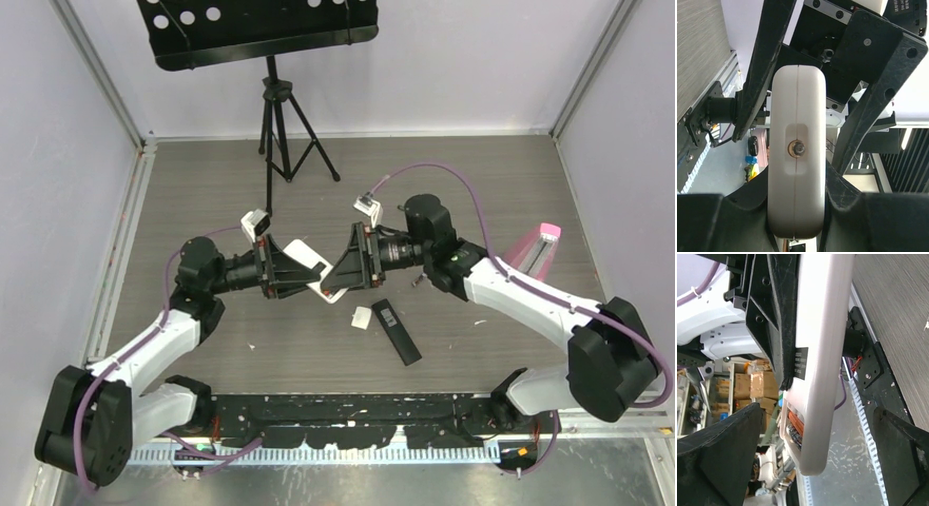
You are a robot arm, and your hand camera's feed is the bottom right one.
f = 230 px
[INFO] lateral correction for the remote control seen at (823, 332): Right: 0.4 cm
